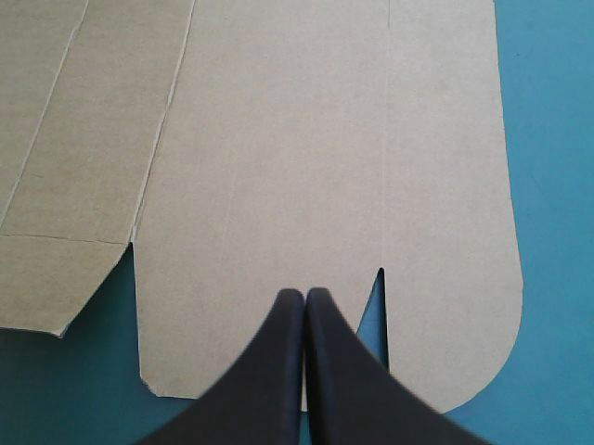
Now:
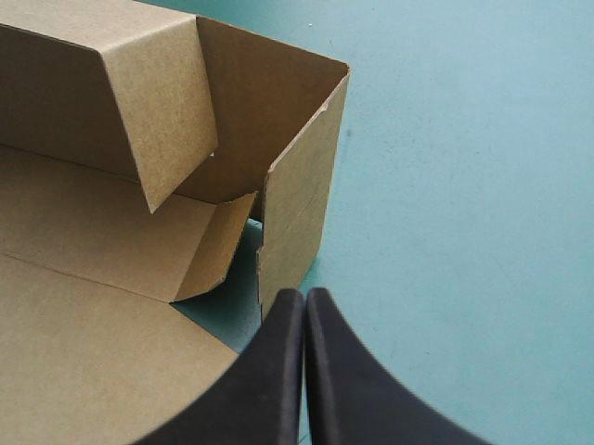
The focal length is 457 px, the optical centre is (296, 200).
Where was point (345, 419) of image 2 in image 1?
on the gripper
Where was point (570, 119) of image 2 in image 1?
out of view
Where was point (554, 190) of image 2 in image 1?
out of view
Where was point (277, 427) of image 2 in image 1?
on the gripper
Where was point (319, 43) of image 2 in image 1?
out of view
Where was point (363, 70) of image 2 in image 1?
out of view
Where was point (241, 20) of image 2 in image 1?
out of view
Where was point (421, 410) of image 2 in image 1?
on the gripper
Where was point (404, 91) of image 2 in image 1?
out of view
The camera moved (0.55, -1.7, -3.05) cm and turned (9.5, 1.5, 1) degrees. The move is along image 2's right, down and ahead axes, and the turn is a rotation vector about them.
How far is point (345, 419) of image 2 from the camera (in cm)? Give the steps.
In image 1: it moves with the camera, so can't triangulate
Depth by eye ≈ 6.5 cm
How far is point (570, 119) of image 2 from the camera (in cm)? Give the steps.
In image 1: out of view, so can't triangulate
Depth by eye ≈ 51.1 cm
